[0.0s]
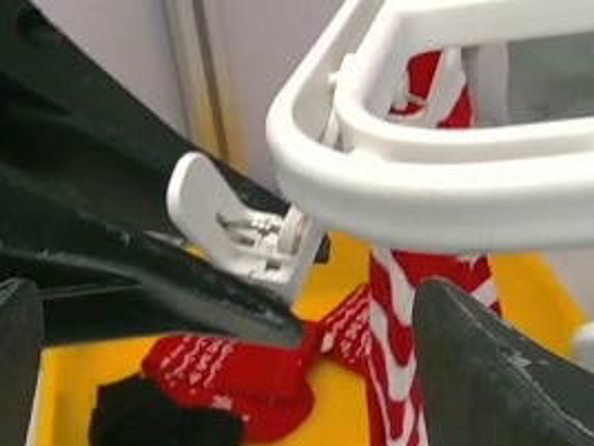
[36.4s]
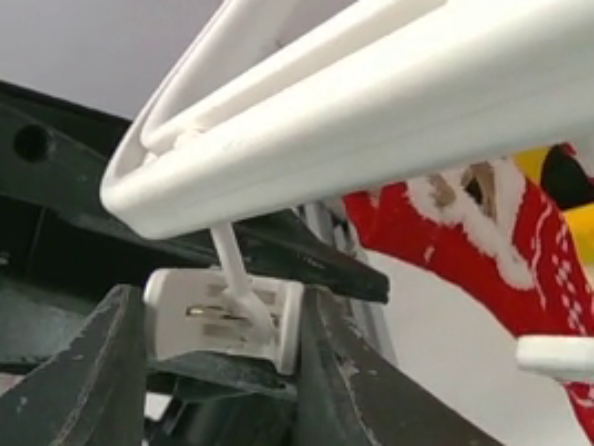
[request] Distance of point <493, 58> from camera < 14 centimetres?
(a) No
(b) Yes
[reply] b
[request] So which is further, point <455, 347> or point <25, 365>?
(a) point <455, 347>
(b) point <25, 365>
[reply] a
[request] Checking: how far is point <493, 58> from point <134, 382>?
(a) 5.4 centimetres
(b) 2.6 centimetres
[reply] a
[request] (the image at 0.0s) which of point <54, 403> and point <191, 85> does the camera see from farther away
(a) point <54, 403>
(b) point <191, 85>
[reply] b
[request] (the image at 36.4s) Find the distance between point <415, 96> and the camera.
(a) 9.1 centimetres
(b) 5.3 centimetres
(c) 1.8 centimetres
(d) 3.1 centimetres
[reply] a
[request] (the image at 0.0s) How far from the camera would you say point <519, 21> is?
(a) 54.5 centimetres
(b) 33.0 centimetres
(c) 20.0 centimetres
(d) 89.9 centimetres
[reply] c
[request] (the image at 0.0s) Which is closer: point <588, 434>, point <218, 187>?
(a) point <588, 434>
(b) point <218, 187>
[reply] a
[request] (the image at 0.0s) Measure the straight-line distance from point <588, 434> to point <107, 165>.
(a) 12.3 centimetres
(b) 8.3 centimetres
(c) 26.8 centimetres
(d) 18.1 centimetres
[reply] a
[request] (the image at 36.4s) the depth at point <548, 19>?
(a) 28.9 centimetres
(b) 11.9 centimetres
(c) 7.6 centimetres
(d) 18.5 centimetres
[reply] c
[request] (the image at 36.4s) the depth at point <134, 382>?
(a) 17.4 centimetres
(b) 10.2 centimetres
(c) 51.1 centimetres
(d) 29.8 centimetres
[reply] b
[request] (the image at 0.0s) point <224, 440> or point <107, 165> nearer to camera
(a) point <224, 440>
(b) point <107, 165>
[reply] b
